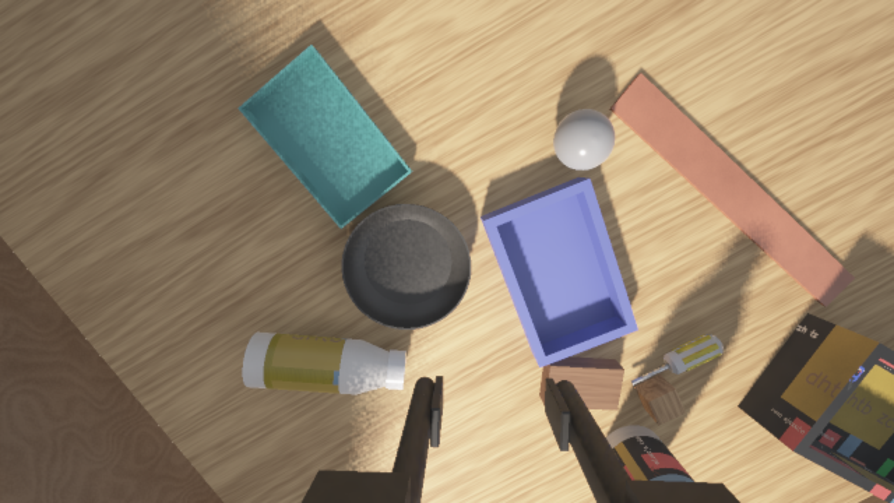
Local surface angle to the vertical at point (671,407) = 90°
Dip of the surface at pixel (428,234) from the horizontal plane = 1°
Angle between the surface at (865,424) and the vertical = 90°
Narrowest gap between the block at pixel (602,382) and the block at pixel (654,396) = 0.02 metres
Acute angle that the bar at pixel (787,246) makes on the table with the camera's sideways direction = 39°
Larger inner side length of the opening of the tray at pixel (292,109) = 0.11 metres
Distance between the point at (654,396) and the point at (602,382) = 0.05 metres
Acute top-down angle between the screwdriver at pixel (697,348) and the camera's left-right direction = 27°
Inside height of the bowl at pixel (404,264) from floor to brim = 0.02 metres
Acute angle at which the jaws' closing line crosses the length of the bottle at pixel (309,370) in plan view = 5°
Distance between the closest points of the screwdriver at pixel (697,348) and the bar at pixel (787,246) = 0.08 metres
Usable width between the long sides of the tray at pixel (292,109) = 0.06 metres
